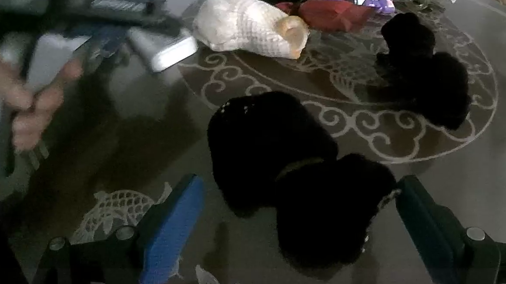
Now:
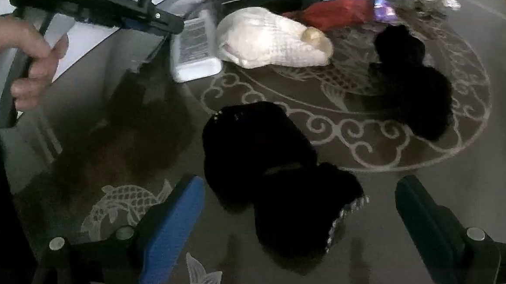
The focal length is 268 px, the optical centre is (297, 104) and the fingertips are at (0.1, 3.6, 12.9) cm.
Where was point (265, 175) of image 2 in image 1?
[282, 172]
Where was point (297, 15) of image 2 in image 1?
[295, 6]
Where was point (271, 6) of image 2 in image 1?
out of view
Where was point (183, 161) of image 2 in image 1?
[182, 160]
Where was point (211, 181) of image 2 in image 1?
[219, 182]
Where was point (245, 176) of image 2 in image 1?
[258, 174]
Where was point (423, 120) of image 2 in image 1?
[441, 108]
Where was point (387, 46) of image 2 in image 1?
[395, 36]
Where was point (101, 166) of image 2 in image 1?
[93, 170]
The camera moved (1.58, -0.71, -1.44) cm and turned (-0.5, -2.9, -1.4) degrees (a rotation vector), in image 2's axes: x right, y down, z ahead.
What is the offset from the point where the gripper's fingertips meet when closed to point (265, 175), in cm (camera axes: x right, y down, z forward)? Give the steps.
In image 1: (282, 172)
Lens distortion: small
With the camera's turn undone = (282, 172) rotated by (0.5, 2.9, 1.4) degrees = (294, 169)
Parallax in x = 294 - 265 = 29 px
Pixels from centre = 294 - 297 = -3 px
Depth = (focal length × move right - pixels from centre × move ahead) / parallax = (268 × 1.58 - (-3) × (-1.44)) / 29 = (423.44 - 4.32) / 29 = 419.12 / 29 = 14.5 cm
Right of the camera = (x - centre x) × depth / focal length = (265 - 297) × 14.5 / 268 = -1.7 cm
Down from the camera = (y - centre y) × depth / focal length = (175 - 104) × 14.5 / 268 = 3.8 cm
Offset = (right, down, depth) - fingertips = (-1.7, 3.8, 14.5) - (0.1, 3.6, 12.9) = (-1.8, 0.2, 1.6) cm
Is that point where the fingertips would close? maybe
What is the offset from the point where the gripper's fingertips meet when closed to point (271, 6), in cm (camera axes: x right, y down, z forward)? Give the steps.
In image 1: out of view, so can't triangulate
Depth by eye ≈ 27.8 cm
Right of the camera ≈ -2.9 cm
Down from the camera ≈ -10.7 cm
Offset = (right, down, depth) - fingertips = (-2.9, -10.7, 27.8) - (0.1, 3.6, 12.9) = (-3.0, -14.3, 14.9) cm
Is that point where the fingertips would close? no
